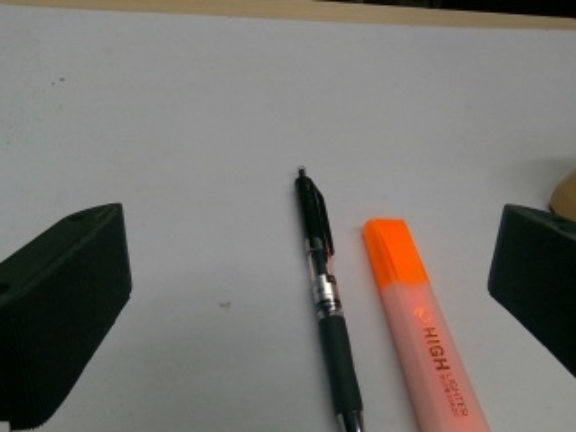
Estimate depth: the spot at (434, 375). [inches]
The spot at (434, 375) sits about 6 in away.
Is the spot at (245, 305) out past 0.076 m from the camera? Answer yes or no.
yes
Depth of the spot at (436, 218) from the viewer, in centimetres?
Close to 24 cm.
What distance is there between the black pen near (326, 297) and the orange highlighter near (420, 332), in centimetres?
Straight line: 4 cm.
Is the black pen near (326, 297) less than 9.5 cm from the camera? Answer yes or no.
no
